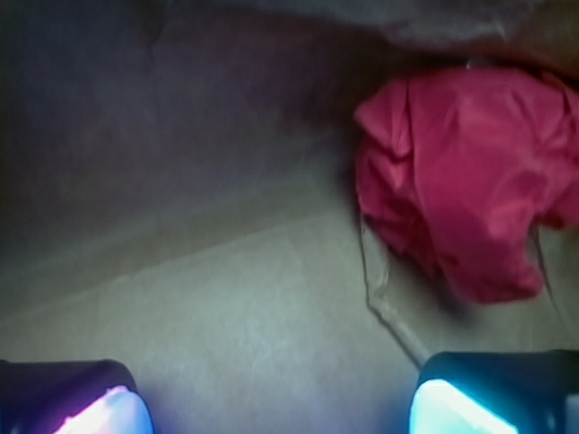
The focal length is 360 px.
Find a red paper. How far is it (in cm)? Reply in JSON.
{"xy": [475, 156], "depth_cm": 6.0}
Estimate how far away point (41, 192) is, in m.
0.08
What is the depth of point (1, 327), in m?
0.07
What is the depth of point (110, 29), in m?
0.07
